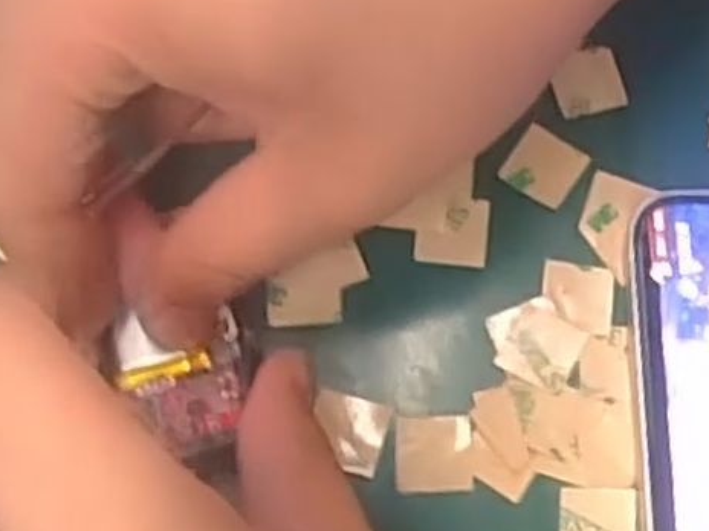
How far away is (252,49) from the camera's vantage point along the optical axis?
16.5 centimetres

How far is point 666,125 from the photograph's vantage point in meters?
0.24

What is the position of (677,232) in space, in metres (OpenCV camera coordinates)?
(0.068, -0.007, 0.226)

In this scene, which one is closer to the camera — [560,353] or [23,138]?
[23,138]

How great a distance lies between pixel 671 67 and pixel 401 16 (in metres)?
0.10

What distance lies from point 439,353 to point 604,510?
0.05m

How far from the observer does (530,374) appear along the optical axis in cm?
22.4

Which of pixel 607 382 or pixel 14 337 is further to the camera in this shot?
pixel 607 382

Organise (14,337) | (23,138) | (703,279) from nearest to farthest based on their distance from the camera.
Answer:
(14,337), (23,138), (703,279)

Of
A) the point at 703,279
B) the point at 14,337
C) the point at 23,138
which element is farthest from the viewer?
the point at 703,279

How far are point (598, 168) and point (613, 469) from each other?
6.6 cm

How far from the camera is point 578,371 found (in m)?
0.23

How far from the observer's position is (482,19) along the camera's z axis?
0.541 ft

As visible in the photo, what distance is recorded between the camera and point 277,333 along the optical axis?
0.23m

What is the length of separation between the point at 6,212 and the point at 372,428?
82 mm

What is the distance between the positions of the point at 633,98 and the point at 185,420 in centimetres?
11.9

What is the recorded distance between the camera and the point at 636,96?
0.24m

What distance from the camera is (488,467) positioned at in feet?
0.72

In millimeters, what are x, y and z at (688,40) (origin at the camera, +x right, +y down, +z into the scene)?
(76, -52, 248)

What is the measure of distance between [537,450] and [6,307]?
11.1cm

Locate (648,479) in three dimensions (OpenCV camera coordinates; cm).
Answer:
(5.9, 4.3, 21.6)

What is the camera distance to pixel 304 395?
212 mm
